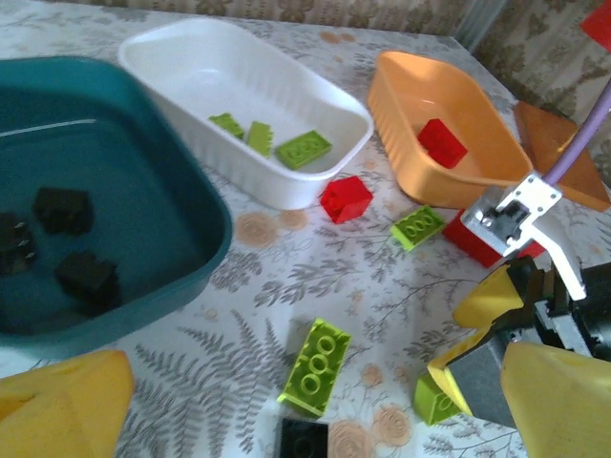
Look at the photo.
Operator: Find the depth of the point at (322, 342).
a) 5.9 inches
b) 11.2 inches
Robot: b) 11.2 inches
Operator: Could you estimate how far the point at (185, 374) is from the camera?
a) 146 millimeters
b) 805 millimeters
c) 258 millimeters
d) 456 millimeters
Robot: c) 258 millimeters
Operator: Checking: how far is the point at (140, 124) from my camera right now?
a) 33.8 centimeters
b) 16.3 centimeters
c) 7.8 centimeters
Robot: a) 33.8 centimeters
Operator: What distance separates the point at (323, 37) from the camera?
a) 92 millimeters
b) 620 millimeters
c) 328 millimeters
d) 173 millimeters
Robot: b) 620 millimeters
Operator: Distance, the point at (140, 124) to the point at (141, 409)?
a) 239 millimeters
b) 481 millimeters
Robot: a) 239 millimeters
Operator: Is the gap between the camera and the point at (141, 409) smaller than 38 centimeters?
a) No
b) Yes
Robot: b) Yes
